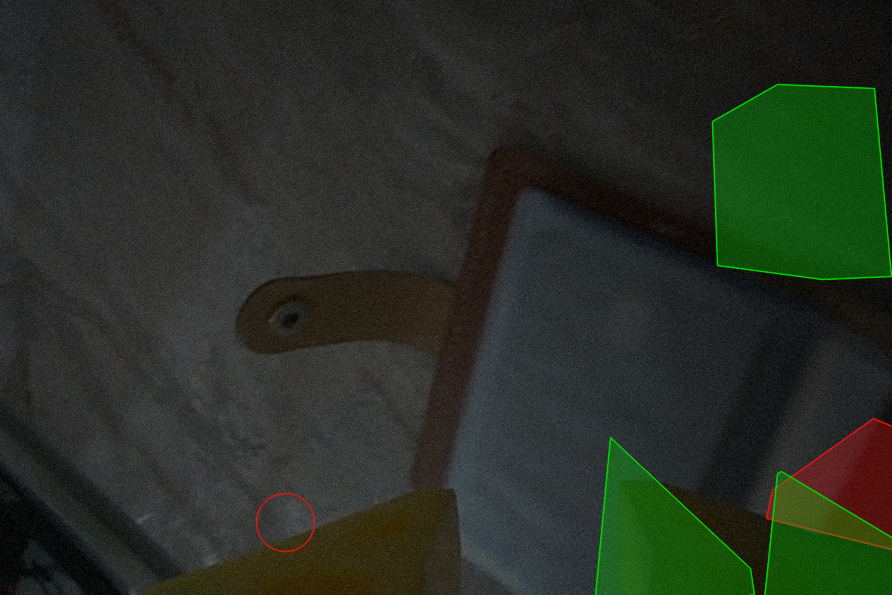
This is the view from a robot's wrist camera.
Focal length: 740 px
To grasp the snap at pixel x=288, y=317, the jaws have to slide left.
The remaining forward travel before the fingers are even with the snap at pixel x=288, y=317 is eighty-one millimetres.
